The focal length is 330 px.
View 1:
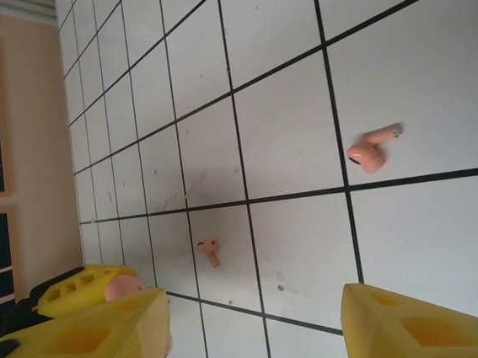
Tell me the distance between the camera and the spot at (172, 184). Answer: 39.2 cm
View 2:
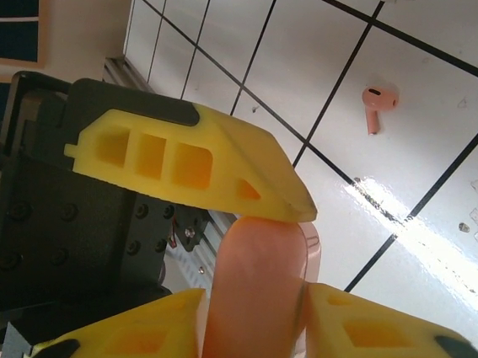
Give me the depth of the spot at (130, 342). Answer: 7.1 cm
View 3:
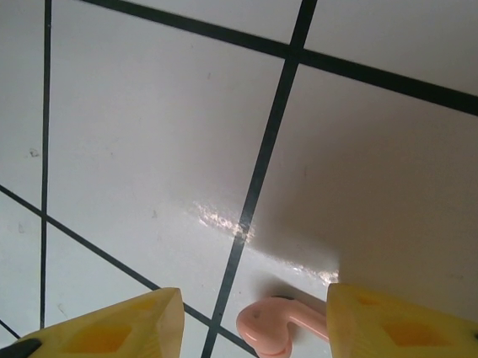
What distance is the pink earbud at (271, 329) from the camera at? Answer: 10.0 cm
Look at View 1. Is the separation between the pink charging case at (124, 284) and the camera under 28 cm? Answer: yes
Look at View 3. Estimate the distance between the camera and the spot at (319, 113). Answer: 8.9 cm
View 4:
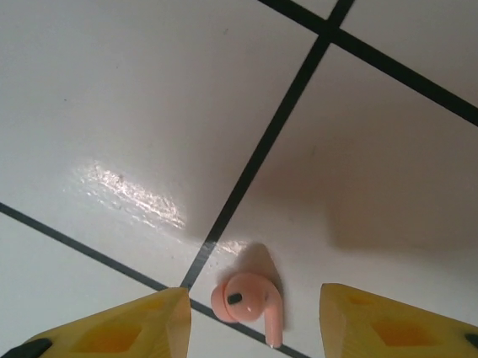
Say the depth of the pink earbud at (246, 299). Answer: 10.2 cm
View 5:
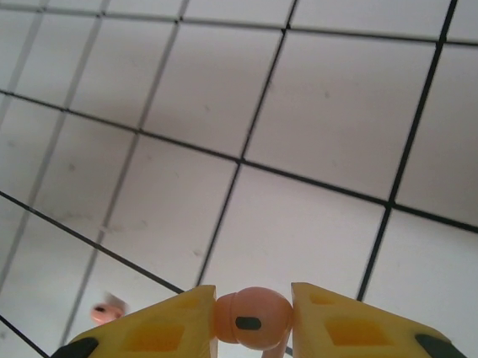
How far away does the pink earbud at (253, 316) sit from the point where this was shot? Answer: 8.4 cm
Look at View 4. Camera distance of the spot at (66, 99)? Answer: 10.2 cm
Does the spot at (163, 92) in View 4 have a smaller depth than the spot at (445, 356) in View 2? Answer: no
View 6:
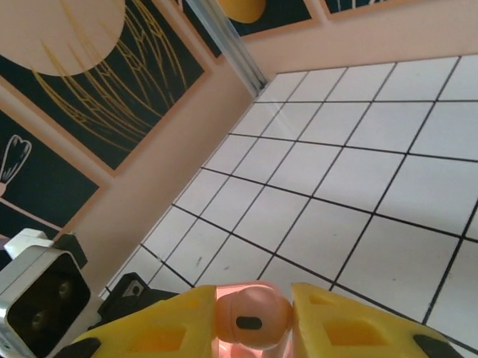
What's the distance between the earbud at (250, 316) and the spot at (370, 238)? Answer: 34.5 cm
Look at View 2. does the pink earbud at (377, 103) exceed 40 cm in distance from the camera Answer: no
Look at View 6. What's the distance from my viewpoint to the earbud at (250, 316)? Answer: 8.4 cm
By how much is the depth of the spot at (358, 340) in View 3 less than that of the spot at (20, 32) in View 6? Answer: 49.6 cm
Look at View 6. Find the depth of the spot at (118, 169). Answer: 69.4 cm
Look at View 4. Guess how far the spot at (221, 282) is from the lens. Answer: 11.3 cm
